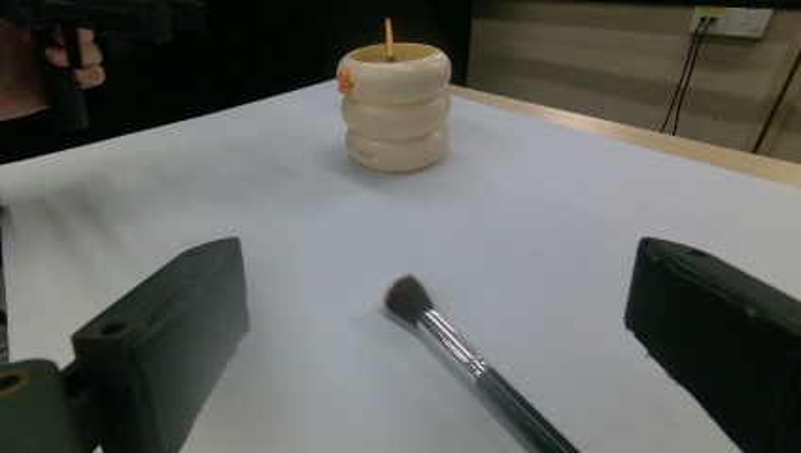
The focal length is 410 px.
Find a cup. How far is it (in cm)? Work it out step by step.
Position in the image: (395, 106)
Edge pixels: (393, 63), (393, 170)
Size in pixels = 170 - 63 = 107 px
Real size ≈ 9.2 cm
Depth = focal length × real size / size in pixels = 410 × 9.2 / 107 = 35.3 cm
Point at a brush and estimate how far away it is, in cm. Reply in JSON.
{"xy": [473, 363], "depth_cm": 19.6}
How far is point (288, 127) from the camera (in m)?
0.505
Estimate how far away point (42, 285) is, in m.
0.280
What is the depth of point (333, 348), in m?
0.223
